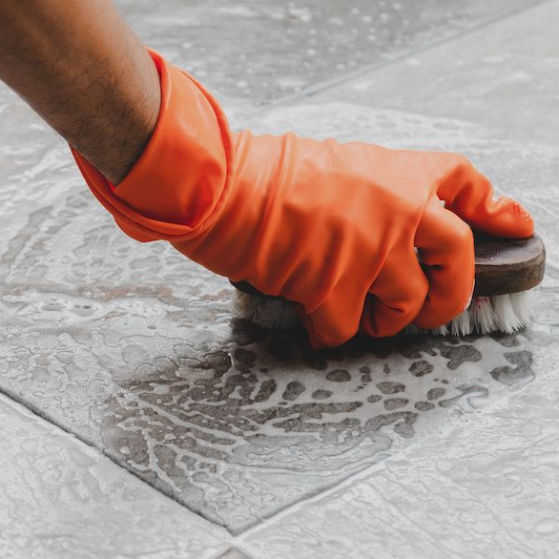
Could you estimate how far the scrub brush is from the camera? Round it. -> 89 cm
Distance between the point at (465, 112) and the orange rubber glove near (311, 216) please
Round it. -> 28 cm
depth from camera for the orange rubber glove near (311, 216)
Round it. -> 84 cm
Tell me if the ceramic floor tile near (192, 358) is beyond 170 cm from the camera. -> No
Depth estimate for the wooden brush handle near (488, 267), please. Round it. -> 87 cm
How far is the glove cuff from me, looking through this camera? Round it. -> 82 cm
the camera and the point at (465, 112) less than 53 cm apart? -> No
